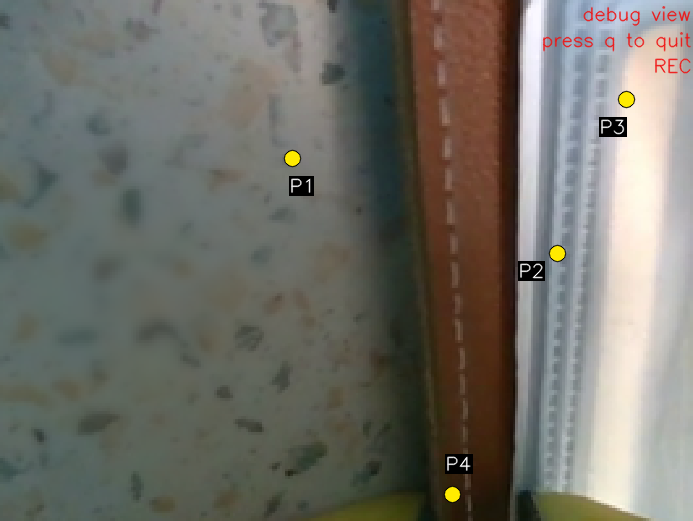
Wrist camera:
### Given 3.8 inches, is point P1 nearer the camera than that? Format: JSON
{"value": true}

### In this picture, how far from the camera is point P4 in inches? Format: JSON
{"value_in": 3.3}

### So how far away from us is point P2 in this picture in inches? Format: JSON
{"value_in": 3.0}

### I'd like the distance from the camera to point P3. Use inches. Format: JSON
{"value_in": 2.7}

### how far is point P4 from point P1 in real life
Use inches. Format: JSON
{"value_in": 1.5}

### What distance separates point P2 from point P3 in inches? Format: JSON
{"value_in": 0.6}

